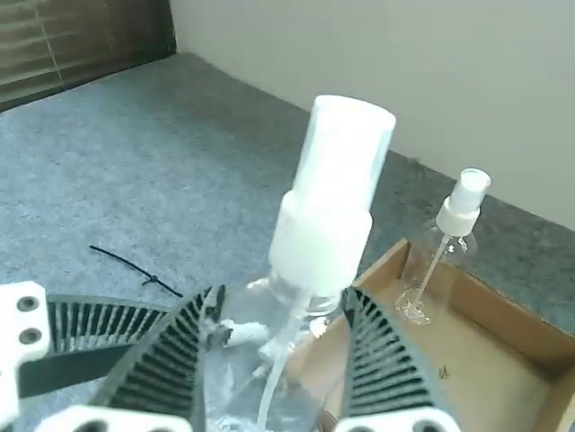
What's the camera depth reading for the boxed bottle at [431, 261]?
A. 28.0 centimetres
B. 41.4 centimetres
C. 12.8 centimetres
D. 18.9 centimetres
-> A. 28.0 centimetres
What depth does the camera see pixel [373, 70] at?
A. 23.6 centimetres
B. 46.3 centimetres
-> B. 46.3 centimetres
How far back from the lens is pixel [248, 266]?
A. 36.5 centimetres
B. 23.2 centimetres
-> A. 36.5 centimetres
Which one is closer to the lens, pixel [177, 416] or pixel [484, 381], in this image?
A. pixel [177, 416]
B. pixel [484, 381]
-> A. pixel [177, 416]
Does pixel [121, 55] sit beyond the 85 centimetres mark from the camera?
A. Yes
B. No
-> B. No
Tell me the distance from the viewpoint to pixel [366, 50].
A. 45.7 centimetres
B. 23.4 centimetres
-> A. 45.7 centimetres
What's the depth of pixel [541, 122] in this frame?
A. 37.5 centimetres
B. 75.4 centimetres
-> A. 37.5 centimetres
